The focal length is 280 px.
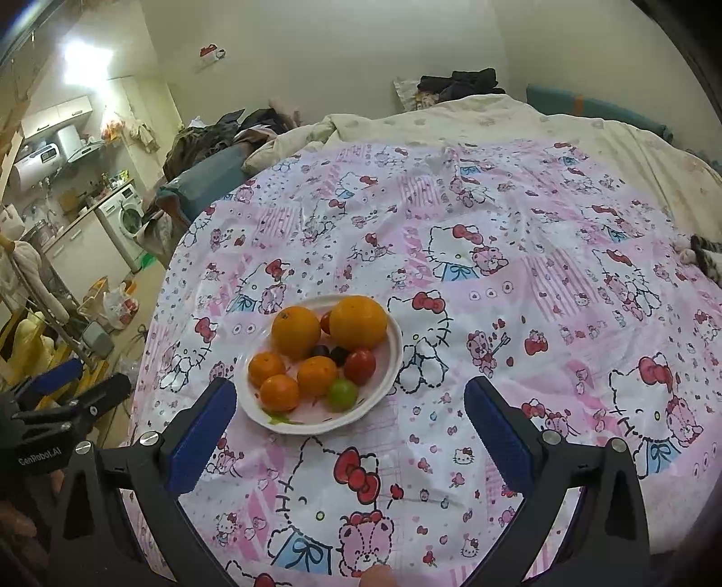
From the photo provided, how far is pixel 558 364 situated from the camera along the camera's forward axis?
0.733ft

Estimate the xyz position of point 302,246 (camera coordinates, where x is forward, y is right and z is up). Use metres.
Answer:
(0.521, -0.091, 0.104)

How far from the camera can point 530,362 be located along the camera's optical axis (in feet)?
0.798

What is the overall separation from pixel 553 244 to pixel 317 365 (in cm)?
35.9

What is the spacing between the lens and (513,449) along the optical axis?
0.065 m

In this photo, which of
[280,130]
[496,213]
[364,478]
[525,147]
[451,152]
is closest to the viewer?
[364,478]

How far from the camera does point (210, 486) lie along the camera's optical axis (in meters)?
0.219

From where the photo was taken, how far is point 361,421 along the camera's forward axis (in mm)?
251

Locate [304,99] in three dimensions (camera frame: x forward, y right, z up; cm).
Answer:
(127.3, -25.7, 114.7)

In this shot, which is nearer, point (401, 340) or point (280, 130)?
point (401, 340)

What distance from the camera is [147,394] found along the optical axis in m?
0.345

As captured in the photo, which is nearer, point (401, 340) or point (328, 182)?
point (401, 340)

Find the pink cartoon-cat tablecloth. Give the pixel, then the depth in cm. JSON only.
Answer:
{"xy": [519, 289], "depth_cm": 29.6}

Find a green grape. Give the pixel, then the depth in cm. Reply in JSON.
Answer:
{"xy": [342, 394], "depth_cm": 26.1}

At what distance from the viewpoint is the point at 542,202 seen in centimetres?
41.4

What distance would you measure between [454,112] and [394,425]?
1310 millimetres

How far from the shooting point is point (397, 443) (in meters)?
0.220

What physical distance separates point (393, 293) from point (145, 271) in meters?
2.659

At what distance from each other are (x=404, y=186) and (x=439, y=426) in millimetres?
474
